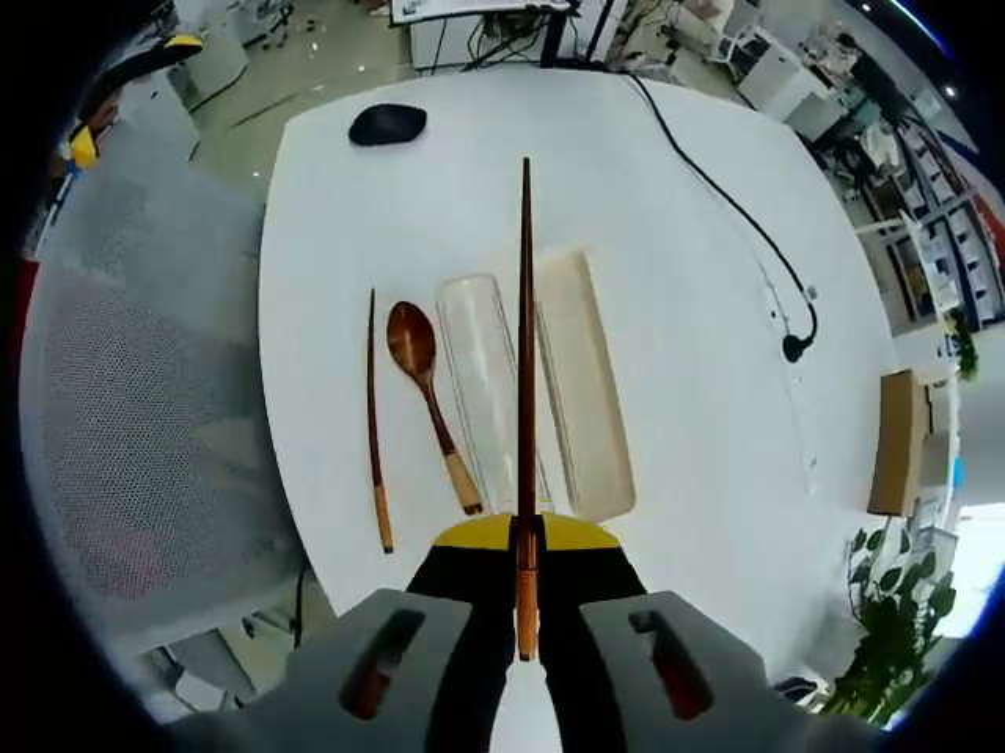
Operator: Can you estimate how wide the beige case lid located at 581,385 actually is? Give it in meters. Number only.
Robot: 0.058
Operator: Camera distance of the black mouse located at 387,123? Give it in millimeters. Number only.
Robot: 297
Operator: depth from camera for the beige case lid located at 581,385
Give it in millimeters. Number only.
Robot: 280
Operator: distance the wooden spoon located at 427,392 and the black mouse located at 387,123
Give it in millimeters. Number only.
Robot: 327
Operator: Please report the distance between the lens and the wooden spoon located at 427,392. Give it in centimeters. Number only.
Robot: 26.7
